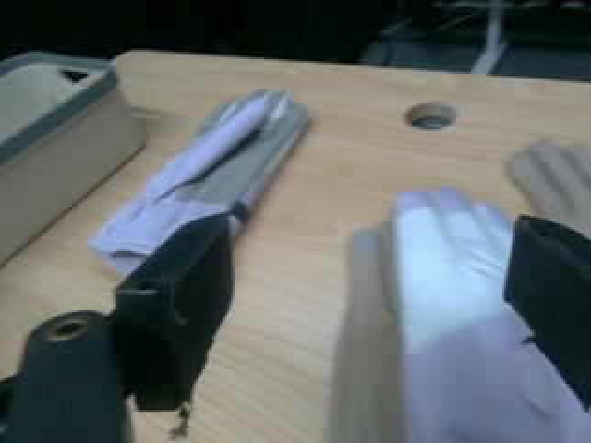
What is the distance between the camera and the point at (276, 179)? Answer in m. 0.374 metres
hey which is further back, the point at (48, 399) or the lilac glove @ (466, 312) The lilac glove @ (466, 312)
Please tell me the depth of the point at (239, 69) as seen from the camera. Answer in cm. 55.2 centimetres
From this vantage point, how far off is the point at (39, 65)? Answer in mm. 501 millimetres
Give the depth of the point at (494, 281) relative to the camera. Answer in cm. 19.7 centimetres
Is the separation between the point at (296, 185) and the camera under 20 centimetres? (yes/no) No
